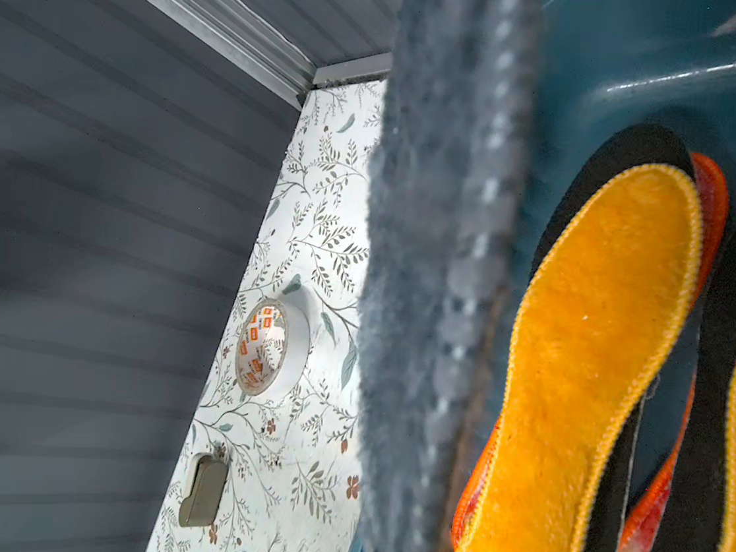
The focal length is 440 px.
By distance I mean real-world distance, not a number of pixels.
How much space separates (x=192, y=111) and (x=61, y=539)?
51.2 cm

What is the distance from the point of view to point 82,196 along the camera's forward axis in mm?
524

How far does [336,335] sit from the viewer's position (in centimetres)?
39.5

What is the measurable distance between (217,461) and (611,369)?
404mm

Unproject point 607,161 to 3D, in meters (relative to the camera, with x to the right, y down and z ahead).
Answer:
(0.128, -0.056, 0.228)

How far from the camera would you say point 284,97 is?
0.631 m

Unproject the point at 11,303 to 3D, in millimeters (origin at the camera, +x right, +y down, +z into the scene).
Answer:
(-367, 30, 502)

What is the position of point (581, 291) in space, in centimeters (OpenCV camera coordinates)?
(10.3, 0.7, 20.4)

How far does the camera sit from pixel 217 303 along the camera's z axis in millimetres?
626

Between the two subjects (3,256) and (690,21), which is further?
(3,256)

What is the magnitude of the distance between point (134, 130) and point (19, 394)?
0.298 metres

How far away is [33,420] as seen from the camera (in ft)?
1.735

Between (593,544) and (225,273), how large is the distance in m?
0.545

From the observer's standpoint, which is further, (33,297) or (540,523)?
(33,297)

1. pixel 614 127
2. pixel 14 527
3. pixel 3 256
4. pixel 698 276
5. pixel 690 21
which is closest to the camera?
pixel 698 276

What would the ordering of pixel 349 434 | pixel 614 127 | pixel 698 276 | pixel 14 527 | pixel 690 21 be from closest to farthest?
1. pixel 698 276
2. pixel 690 21
3. pixel 614 127
4. pixel 349 434
5. pixel 14 527

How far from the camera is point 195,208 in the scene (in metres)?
0.592

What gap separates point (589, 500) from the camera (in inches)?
6.93

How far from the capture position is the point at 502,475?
8.09 inches

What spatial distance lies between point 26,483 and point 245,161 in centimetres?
43.5

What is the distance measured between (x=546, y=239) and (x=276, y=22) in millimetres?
455

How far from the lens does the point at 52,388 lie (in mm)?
534

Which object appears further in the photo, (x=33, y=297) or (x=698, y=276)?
(x=33, y=297)
